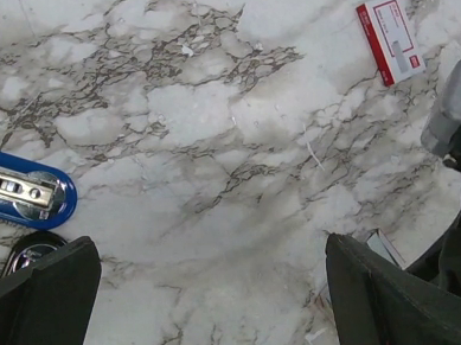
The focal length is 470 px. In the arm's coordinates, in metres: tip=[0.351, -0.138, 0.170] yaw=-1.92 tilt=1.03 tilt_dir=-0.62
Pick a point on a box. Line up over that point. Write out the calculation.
Box: at (384, 20)
Where the gripper would land: (122, 240)
Gap right in the picture ≈ 0.202 m
Gap up in the picture ≈ 0.172 m
Picture right, in the arm's axes = (cos(yaw), sin(yaw)) = (cos(-1.92), sin(-1.92)) = (-0.342, -0.940)
Picture up, in the arm's axes = (-sin(yaw), cos(yaw)) = (0.940, -0.342)
Move = gap right · picture right + gap up · picture up = 0.202 · (-0.342, -0.940) + 0.172 · (0.940, -0.342) = (0.093, -0.249) m
Goal = tip + move = (0.351, -0.138) + (0.093, -0.249) = (0.444, -0.387) m
Distance to move = √(0.093² + (-0.249)²) = 0.266 m
Lined up already (within 0.02 m)? 0.266 ≥ 0.02, so no
